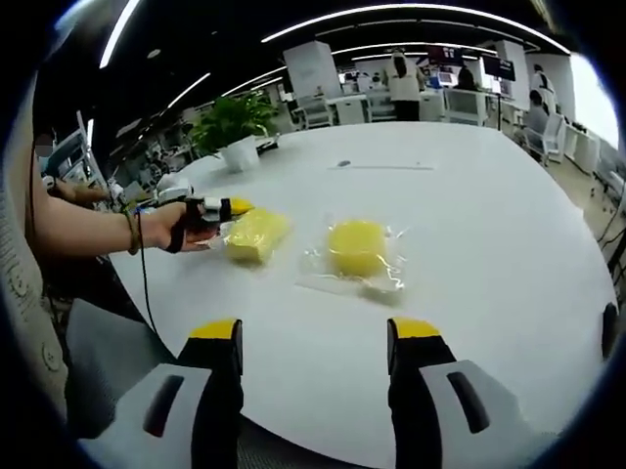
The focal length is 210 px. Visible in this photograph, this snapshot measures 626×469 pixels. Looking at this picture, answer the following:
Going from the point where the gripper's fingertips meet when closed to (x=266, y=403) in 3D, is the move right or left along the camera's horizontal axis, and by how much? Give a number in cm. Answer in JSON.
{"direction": "left", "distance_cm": 6.2}

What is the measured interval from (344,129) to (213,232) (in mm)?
861

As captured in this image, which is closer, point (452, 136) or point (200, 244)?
point (200, 244)

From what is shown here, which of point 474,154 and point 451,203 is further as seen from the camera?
point 474,154

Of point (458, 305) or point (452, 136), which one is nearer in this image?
point (458, 305)

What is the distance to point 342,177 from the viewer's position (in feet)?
1.677

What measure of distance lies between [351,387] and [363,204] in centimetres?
31.9

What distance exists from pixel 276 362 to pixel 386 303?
14.7cm

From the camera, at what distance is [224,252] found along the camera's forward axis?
0.390 m

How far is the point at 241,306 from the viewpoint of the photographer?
0.275 metres

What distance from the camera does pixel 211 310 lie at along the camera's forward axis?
0.279m

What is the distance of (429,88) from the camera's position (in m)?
3.231

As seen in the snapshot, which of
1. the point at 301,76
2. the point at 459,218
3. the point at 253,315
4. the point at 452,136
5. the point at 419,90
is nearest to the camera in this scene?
the point at 253,315

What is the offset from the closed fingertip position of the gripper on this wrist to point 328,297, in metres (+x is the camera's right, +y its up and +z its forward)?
(0.007, -0.029, 0.127)

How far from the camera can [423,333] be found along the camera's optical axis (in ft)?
0.267

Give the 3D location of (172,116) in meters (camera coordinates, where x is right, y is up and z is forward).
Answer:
(-3.947, 3.205, 4.106)

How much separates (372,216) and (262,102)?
0.697 metres

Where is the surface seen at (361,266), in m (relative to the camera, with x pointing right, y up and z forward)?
(0.060, -0.045, 0.257)

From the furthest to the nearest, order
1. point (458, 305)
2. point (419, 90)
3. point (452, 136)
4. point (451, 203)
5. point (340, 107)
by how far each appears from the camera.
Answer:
point (340, 107) > point (419, 90) > point (452, 136) > point (451, 203) > point (458, 305)

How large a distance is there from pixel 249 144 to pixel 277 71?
528.9cm

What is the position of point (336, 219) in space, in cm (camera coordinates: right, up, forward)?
(4.2, 2.2, 37.8)

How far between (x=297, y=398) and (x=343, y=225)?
0.766 ft

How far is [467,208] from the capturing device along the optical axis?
304 millimetres

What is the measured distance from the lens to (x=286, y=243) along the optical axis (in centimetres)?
36.0

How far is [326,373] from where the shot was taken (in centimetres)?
17.8

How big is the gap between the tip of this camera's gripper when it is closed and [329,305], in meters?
0.123

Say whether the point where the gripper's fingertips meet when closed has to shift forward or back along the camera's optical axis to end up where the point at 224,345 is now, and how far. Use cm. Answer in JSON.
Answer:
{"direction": "back", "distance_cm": 5.7}
